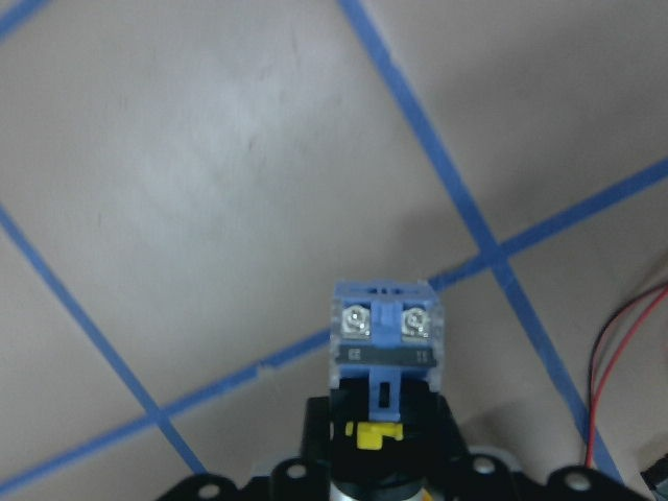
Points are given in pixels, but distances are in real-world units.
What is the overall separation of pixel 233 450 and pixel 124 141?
20.7 centimetres

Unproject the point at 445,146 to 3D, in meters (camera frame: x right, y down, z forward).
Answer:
(0.056, -0.055, 0.251)

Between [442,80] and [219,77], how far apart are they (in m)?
0.11

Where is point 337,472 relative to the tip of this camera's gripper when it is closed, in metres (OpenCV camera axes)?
(-0.012, 0.002, -0.029)

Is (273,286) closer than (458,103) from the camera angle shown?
No

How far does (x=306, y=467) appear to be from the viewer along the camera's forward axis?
0.11 metres

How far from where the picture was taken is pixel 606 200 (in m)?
0.25

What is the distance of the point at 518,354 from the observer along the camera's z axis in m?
0.28

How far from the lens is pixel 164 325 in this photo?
0.30 metres

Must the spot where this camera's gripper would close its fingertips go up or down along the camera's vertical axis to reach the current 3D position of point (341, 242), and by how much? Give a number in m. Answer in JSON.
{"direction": "up", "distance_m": 0.063}

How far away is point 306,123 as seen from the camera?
25.4cm

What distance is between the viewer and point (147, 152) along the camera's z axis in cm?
26.8

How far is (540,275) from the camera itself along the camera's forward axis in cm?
26.6

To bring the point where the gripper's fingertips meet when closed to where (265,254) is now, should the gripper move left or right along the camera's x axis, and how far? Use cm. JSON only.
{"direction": "left", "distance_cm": 5.3}

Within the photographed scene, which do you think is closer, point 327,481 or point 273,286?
point 327,481

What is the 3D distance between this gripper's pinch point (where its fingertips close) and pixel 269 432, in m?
0.18

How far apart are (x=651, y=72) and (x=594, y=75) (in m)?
0.03

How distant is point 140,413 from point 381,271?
19.0 cm

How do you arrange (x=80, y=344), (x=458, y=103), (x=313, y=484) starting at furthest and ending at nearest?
(x=80, y=344) > (x=458, y=103) > (x=313, y=484)

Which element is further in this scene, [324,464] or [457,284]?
[457,284]

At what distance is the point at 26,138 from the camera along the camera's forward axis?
0.27 metres

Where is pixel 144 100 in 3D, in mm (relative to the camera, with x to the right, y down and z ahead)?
(-103, -81, 259)

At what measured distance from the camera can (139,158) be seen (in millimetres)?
269

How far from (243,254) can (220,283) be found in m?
0.02

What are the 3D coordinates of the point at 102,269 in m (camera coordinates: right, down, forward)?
(-0.142, 0.011, 0.293)

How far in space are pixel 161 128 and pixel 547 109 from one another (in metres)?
0.20

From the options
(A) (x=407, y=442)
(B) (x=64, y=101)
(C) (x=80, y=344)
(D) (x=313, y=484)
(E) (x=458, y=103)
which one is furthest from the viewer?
(C) (x=80, y=344)
